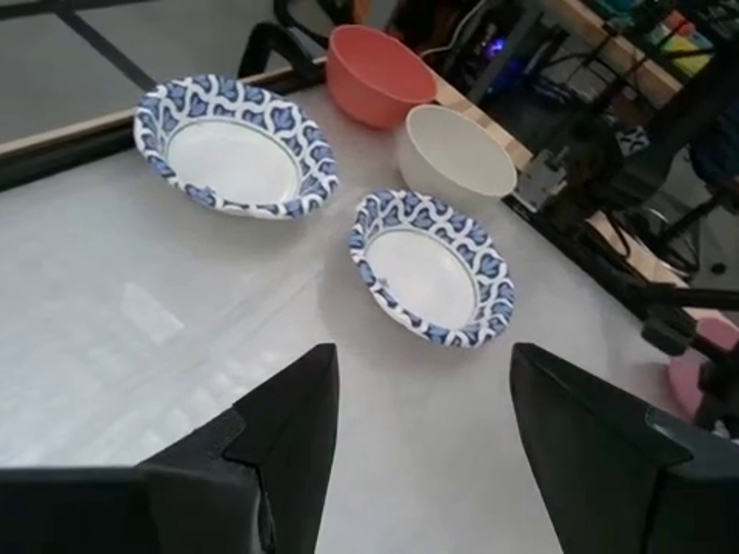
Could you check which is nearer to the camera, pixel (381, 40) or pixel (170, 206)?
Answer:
pixel (170, 206)
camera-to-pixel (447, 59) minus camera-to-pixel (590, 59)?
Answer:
Looks like 76.4 centimetres.
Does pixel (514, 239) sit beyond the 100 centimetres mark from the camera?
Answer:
No
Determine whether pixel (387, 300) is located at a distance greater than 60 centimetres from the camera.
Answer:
No
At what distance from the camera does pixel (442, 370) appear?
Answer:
Looks like 46.1 centimetres.
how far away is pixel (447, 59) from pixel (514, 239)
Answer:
I'd say 211.9 centimetres.
